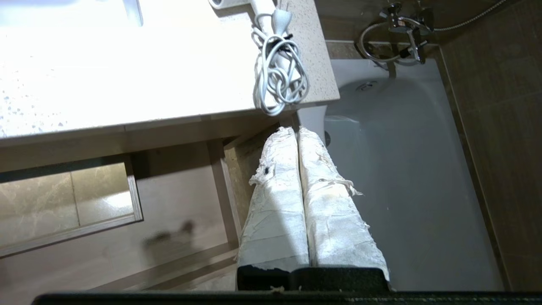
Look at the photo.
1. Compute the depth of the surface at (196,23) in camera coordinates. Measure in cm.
Somewhere near 42.3 centimeters.
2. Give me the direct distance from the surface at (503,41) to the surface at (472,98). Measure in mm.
Around 211 millimeters, point to point.
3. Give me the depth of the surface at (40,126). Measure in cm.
30.9 centimeters, roughly.
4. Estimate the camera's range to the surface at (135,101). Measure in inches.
Maybe 14.2 inches.
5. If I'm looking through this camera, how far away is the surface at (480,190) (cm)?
It's 106.1 centimeters away.
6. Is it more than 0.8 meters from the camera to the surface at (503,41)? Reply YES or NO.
YES
